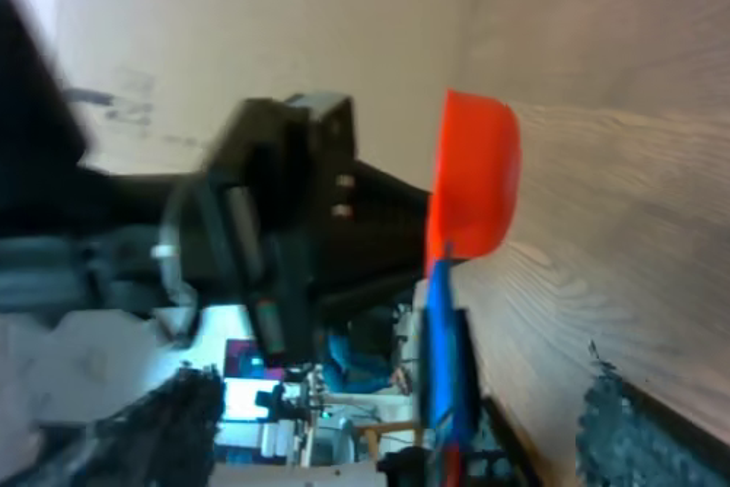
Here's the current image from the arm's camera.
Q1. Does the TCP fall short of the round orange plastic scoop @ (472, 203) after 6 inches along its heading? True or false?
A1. false

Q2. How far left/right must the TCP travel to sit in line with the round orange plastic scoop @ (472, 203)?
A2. Should be 20 millimeters to the right.

